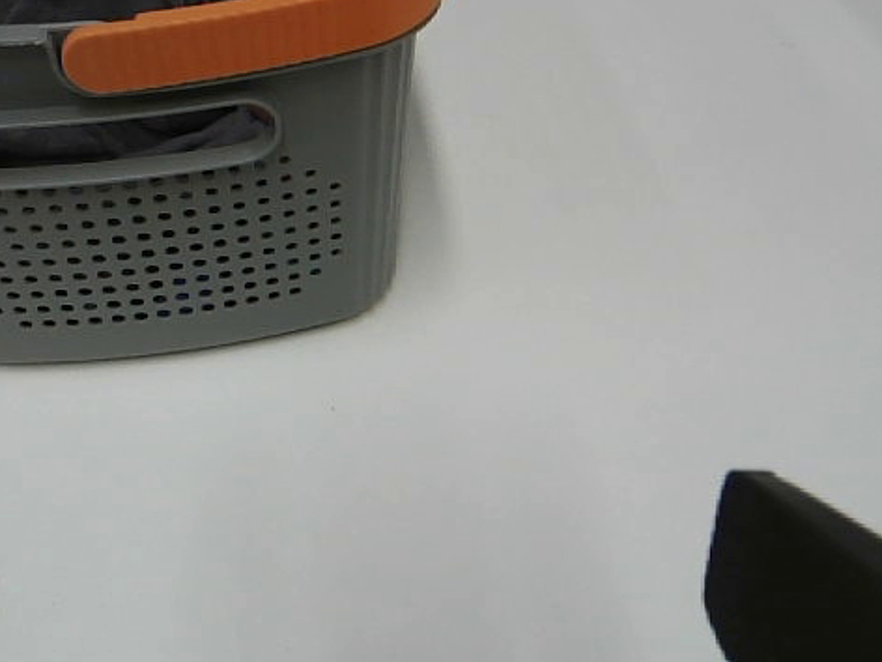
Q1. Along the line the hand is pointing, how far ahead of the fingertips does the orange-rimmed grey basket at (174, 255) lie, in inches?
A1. 10.8

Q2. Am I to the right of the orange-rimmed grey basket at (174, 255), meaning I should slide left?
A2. yes

